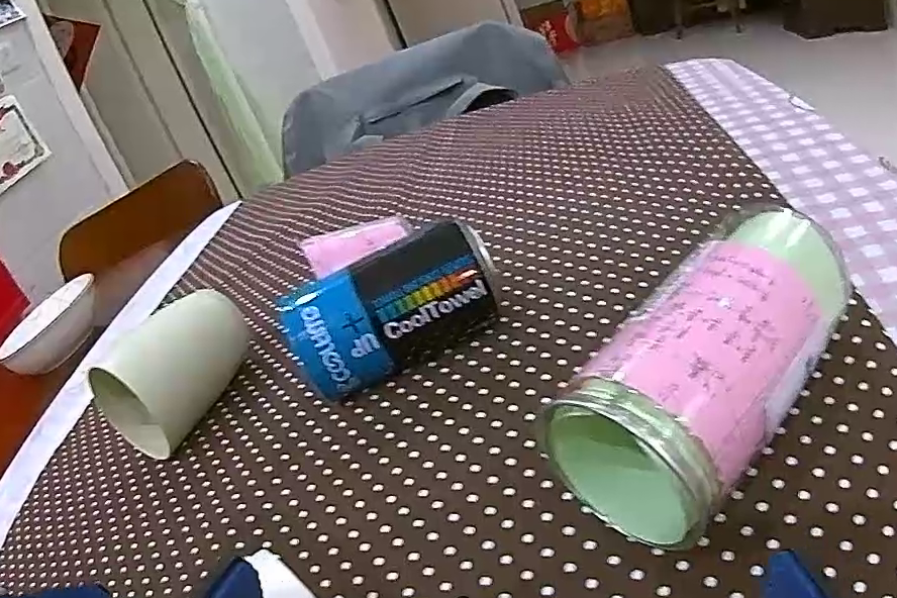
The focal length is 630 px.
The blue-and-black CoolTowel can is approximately 6.3 cm in width.
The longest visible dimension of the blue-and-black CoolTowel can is 11.1 cm.
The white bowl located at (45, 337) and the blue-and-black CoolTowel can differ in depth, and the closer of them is the blue-and-black CoolTowel can.
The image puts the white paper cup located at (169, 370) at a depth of 34.5 cm.
